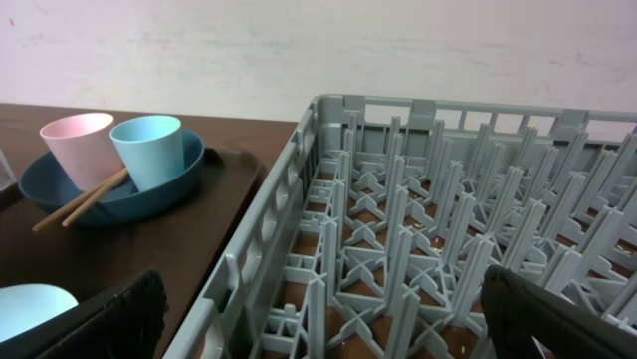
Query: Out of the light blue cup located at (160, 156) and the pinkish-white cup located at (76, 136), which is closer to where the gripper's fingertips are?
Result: light blue cup
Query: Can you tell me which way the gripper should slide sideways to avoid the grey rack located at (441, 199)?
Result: left
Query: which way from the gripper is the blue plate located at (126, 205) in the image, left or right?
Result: left
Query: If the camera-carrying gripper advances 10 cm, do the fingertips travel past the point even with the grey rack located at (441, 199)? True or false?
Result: false
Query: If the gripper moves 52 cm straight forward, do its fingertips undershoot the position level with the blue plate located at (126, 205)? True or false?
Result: false
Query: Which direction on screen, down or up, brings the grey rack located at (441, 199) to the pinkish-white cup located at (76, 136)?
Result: up
